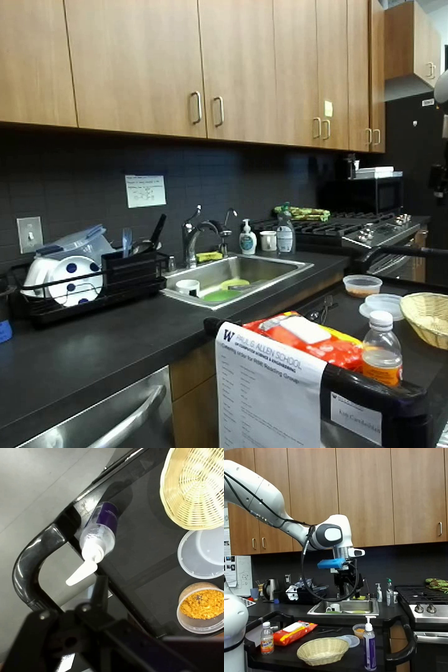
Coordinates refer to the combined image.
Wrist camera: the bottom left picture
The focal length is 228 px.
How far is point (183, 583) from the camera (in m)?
0.502
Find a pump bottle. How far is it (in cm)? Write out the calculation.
Pixel: (99, 529)
Endpoints: (78, 540), (112, 550)
Size in the image = √((112 − 78)² + (550 − 540)²) = 35 px
Actual size ≈ 4.5 cm
Distance = focal length × actual size / size in the image = 228 × 4.5 / 35 = 29.3 cm
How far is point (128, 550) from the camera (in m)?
0.467
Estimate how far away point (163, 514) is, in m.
0.432
